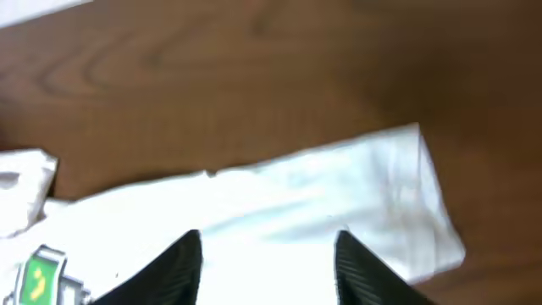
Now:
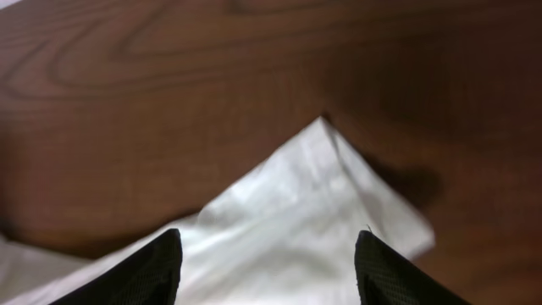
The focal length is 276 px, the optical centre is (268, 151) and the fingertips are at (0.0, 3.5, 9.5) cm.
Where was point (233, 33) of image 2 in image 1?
[256, 49]
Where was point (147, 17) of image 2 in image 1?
[180, 30]
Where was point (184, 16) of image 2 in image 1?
[213, 31]
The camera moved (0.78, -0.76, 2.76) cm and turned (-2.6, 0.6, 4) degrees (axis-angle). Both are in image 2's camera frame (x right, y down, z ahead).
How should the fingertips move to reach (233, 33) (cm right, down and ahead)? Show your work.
Match in image 1: (256, 49)
Lens distortion: small, but the point shifts too little to triangulate reliably
Estimated depth ≈ 23.5 cm
Right of the camera = (x - centre x) · depth / focal length = (233 - 268) · 23.5 / 276 = -3.0 cm
Down from the camera = (y - centre y) · depth / focal length = (33 - 151) · 23.5 / 276 = -10.0 cm
Offset = (right, down, depth) - fingertips = (-3.0, -10.0, 23.5) - (0.0, 3.5, 9.5) = (-3.0, -13.5, 14.0) cm
If I closed now, would that point be between the fingertips? no
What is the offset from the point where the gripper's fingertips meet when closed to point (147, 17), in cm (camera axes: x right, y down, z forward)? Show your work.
Match in image 1: (180, 30)
Lens distortion: small
Corrected for the turn = (180, 30) rotated by (2.6, -0.6, -4) degrees = (166, 21)
Parallax in x = 166 - 147 = 19 px
Pixels from centre = 166 - 268 = -102 px
Depth = (focal length · move right - pixels from centre · move ahead) / parallax = (276 · 0.78 - (-102) · 2.76) / 19 = (215.28 - (-281.52)) / 19 = 496.8 / 19 = 26.1 cm
Right of the camera ≈ -11.6 cm
Down from the camera ≈ -12.9 cm
Offset = (right, down, depth) - fingertips = (-11.6, -12.9, 26.1) - (0.0, 3.5, 9.5) = (-11.6, -16.4, 16.6) cm
If I closed now, would that point be between the fingertips? no
